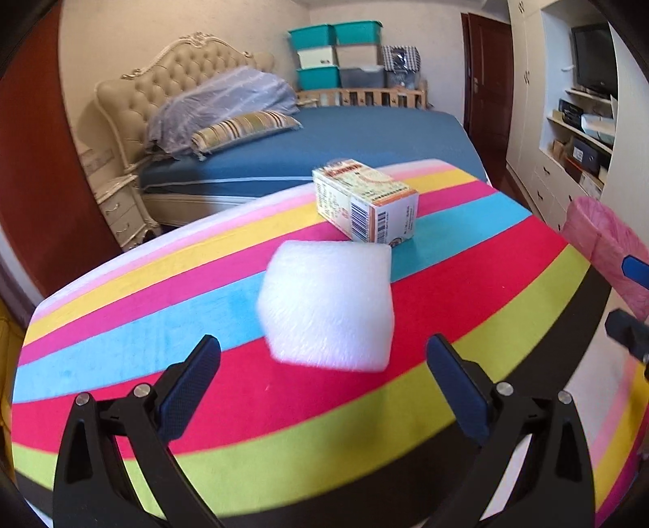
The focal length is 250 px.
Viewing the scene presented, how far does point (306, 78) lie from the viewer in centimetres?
265.8

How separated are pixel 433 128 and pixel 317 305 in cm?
140.8

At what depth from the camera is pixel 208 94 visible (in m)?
1.211

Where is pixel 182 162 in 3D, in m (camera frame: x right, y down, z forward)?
(-0.770, -0.569, 1.111)

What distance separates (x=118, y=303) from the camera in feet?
0.667

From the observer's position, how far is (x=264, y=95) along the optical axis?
151.1cm

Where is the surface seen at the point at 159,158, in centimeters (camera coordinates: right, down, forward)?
(-105.8, -69.8, 123.2)

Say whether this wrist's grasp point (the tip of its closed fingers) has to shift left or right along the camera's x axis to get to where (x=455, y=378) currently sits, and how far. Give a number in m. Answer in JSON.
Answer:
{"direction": "right", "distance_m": 0.050}

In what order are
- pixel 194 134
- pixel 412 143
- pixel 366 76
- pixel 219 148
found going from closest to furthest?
pixel 412 143, pixel 219 148, pixel 194 134, pixel 366 76

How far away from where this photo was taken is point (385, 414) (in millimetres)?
121

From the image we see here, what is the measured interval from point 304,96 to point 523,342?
11.903 ft

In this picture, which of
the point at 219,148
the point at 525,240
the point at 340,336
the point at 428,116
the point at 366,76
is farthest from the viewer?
the point at 366,76

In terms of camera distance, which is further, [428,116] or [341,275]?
[428,116]

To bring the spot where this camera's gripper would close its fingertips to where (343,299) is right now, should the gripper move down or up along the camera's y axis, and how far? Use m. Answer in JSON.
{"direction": "up", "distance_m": 0.020}

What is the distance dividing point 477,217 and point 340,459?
27.6cm

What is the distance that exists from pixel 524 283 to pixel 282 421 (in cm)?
22.5

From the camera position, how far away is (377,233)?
20.1 cm

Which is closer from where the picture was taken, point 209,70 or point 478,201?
point 478,201

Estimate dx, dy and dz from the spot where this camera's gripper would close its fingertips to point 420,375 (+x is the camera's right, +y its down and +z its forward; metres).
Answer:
(0.059, 0.032, 0.005)

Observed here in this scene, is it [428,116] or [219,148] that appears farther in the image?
[428,116]

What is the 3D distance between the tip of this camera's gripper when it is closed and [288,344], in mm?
22

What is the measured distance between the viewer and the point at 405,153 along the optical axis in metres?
0.789

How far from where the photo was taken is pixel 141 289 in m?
0.215

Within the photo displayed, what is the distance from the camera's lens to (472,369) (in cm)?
7.6

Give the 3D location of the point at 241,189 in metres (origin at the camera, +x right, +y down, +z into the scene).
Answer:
(-0.363, -0.344, 1.017)

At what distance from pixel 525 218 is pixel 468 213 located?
94mm

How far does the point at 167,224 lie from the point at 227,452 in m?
1.717
